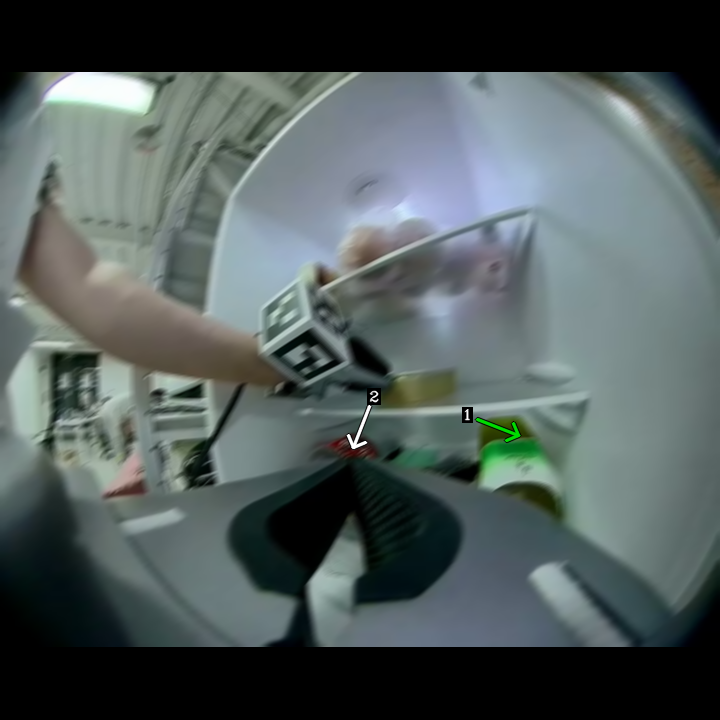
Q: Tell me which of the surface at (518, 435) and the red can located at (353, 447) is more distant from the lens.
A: red can located at (353, 447)
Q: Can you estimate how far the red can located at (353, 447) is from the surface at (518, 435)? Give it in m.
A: 0.278
